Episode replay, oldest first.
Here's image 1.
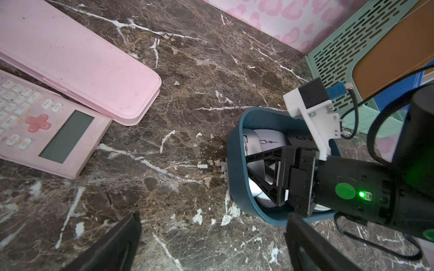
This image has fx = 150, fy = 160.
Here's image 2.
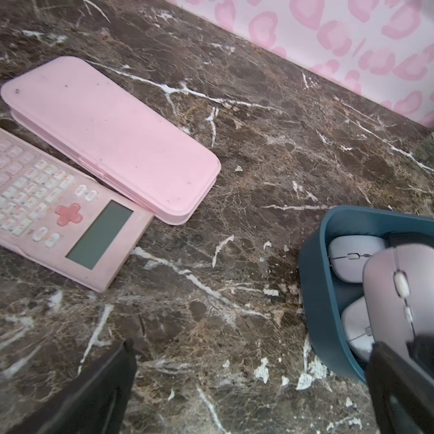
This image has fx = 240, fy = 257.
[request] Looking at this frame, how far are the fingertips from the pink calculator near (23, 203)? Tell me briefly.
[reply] approx 22.2 centimeters
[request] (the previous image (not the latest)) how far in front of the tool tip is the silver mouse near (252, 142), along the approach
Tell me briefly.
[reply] 17.1 centimeters forward.
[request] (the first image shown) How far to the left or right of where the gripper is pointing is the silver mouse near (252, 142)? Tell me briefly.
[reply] Close to 7.1 centimeters to the right.
